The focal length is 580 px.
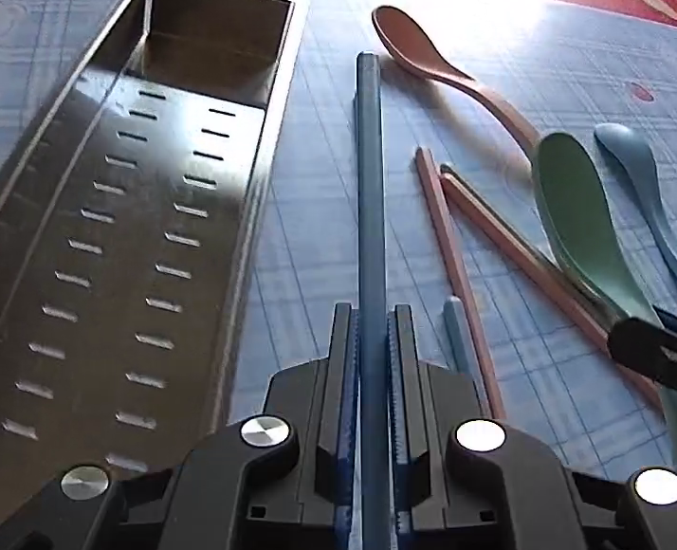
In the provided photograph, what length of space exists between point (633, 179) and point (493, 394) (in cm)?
19.3

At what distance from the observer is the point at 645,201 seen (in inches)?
12.72

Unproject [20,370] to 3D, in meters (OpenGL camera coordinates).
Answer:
(-0.112, -0.038, -0.184)

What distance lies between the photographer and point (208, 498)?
7.3cm

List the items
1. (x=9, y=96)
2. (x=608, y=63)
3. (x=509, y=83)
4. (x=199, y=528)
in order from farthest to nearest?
1. (x=608, y=63)
2. (x=509, y=83)
3. (x=9, y=96)
4. (x=199, y=528)

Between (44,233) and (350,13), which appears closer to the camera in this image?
(44,233)

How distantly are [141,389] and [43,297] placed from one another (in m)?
0.05

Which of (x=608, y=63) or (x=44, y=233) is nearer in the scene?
(x=44, y=233)

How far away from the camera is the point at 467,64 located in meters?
0.37

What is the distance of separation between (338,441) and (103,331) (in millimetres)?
144

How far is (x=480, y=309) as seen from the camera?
0.25 m

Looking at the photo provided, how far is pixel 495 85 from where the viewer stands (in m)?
0.36

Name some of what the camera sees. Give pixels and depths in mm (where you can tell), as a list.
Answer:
- dark blue chopstick (372,156)
- long steel tray (62,223): 221 mm

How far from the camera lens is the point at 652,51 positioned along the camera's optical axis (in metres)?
0.48

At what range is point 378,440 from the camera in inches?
4.67

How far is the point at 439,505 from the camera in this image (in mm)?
78

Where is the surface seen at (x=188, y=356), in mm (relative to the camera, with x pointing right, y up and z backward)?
(-54, -30, -207)

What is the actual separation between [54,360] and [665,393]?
0.734ft
